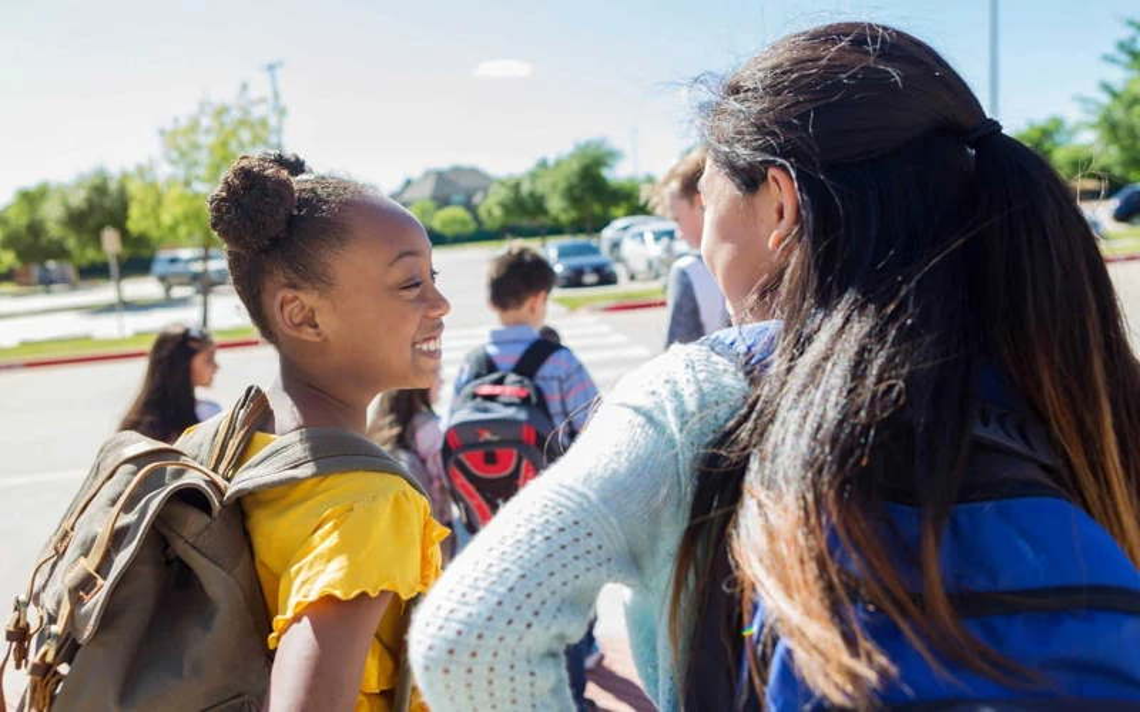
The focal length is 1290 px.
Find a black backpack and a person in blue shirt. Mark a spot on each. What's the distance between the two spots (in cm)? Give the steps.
Black backpack: pixel (498, 433), depth ≈ 259.7 cm
Person in blue shirt: pixel (525, 329), depth ≈ 278.0 cm
Offset in the image plane ≈ 21.8 cm
Depth offset = 278.0 − 259.7 = 18.3 cm
Straight-line distance = √(offset in the image plane² + depth offset²) = √(21.8² + 18.3²) = 28.5 cm
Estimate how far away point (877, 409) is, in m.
1.16
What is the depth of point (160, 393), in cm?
286.6
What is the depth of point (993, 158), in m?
1.25
